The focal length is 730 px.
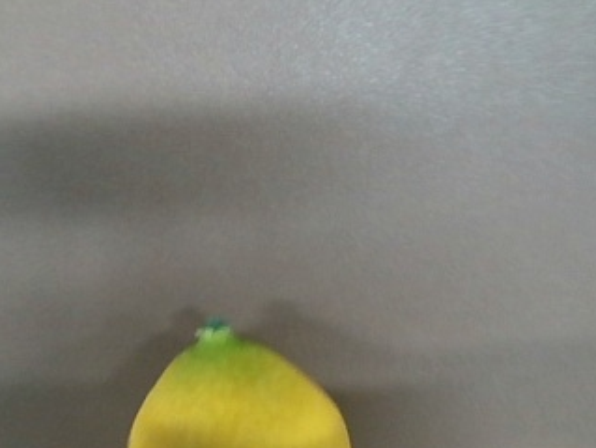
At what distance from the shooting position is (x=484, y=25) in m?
0.199

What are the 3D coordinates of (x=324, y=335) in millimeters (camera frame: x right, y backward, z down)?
(7, -214, 33)

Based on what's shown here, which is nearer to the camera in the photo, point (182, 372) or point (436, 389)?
point (182, 372)

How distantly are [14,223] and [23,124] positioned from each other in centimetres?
2.9

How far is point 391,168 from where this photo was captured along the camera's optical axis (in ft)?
0.675

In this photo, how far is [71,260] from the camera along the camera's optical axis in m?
0.209

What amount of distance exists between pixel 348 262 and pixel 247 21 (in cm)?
7.3

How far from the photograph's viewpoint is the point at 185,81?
200 millimetres

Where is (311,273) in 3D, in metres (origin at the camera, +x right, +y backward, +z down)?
(0.004, -0.211, 0.014)

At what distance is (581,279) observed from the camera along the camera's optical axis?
21.2cm

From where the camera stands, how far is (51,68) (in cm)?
19.9

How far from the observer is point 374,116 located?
0.203 metres

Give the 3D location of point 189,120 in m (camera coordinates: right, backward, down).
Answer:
(-0.031, -0.202, -0.029)

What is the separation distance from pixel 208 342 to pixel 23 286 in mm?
59

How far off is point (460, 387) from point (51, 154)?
138mm

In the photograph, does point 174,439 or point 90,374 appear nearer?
point 174,439

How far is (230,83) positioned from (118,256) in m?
0.060

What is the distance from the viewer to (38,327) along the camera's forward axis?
0.212 metres

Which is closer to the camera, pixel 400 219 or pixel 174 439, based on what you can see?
pixel 174 439

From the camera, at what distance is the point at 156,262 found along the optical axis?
21.0 centimetres

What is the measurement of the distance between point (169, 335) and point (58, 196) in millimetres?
52
